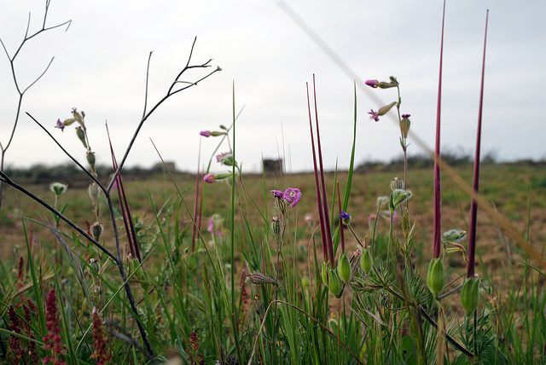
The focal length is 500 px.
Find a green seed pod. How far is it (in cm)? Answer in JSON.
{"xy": [436, 277], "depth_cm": 17.5}
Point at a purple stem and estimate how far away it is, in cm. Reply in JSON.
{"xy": [477, 176], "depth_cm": 16.4}
